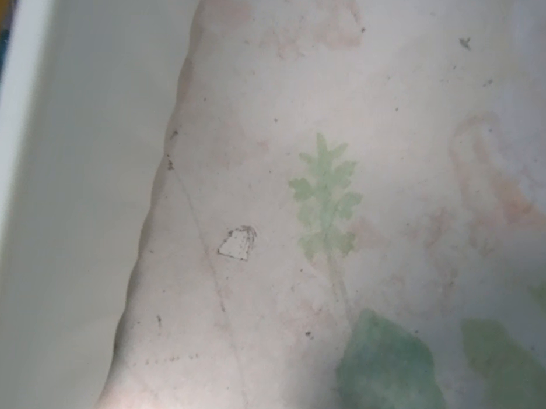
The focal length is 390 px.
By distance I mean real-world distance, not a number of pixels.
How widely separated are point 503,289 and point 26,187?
0.120m

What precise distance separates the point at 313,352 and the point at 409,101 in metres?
0.078

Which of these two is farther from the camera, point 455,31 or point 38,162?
point 455,31

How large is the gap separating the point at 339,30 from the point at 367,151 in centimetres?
3.6

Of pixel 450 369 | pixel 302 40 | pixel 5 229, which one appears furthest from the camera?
pixel 302 40

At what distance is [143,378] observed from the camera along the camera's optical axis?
130mm

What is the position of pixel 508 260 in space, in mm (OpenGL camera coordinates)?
(70, -16, -111)

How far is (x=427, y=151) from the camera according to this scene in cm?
11.9

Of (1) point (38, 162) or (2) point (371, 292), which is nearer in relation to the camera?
(1) point (38, 162)

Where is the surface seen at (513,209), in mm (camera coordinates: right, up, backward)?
(71, -2, -112)

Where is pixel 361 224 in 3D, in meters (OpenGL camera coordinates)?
(0.028, -0.006, -0.121)

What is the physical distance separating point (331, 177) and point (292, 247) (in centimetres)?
2.4

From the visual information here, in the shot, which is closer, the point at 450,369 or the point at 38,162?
the point at 38,162

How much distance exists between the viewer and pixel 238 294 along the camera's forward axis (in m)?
0.127

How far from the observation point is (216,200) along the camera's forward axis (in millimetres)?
131

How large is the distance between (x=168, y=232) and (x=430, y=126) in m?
0.089

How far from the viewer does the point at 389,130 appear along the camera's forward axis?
0.401 feet

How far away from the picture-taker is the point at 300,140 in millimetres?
128

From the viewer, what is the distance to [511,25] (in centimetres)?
11.8

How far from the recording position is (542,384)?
0.105 meters

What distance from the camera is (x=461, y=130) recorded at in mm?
118

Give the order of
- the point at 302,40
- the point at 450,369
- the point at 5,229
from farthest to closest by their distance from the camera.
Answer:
the point at 302,40 > the point at 450,369 > the point at 5,229

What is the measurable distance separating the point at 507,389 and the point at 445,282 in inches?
1.37
